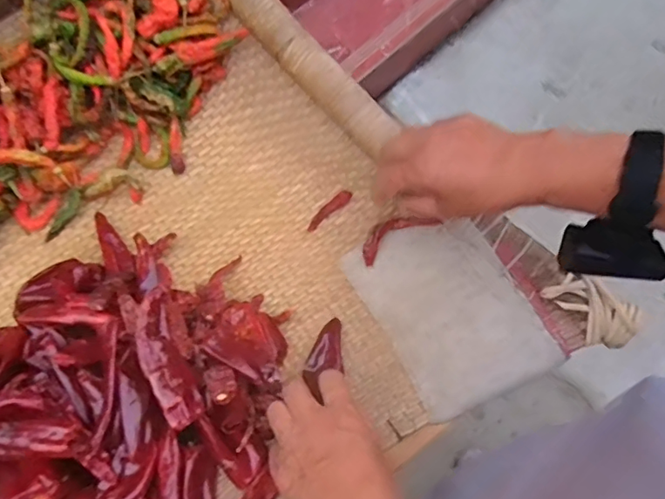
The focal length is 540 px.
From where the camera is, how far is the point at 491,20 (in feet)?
5.982

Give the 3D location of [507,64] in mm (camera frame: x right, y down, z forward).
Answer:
(555, -587, 1711)

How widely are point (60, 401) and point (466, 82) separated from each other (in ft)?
5.078

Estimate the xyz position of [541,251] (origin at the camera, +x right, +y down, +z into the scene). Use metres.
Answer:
(0.189, 0.002, 0.489)

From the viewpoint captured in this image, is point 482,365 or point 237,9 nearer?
point 482,365

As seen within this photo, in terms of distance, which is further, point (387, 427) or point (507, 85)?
point (507, 85)

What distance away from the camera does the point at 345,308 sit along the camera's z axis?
1.667 ft

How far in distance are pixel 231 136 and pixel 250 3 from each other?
136 mm

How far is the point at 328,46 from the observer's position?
5.066 feet

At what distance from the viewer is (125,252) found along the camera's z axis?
0.522 meters

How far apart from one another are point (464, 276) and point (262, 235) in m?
0.205

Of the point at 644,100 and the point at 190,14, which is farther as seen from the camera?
the point at 644,100

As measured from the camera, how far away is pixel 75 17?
557 millimetres

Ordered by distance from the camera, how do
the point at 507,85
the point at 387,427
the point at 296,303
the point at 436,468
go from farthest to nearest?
1. the point at 507,85
2. the point at 436,468
3. the point at 296,303
4. the point at 387,427

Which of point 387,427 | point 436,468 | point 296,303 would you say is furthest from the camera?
point 436,468

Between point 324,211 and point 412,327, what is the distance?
147mm

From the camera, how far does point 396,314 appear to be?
49.7cm

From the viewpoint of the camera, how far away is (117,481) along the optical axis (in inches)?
14.82

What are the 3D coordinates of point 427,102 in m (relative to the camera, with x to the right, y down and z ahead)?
(0.286, -0.442, 1.625)

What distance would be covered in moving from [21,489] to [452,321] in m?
0.346

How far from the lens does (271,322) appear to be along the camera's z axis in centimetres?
48.9

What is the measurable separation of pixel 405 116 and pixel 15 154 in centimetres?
126.0

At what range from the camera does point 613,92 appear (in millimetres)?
1753
